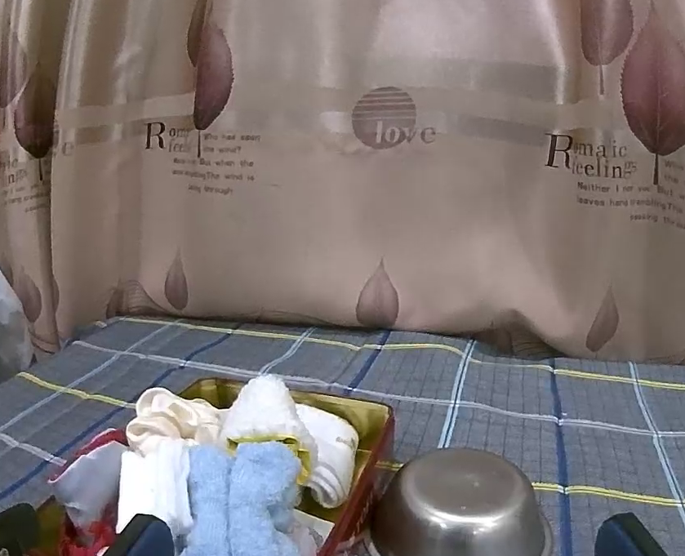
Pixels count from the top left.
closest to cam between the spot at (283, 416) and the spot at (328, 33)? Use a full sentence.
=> Between the spot at (283, 416) and the spot at (328, 33), the lens is nearest to the spot at (283, 416).
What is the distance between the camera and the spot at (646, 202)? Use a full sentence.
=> The distance from the camera to the spot at (646, 202) is 0.475 meters.
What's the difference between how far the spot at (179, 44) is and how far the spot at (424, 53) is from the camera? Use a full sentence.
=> In this image, the spot at (179, 44) is behind the spot at (424, 53) by roughly 0.091 meters.
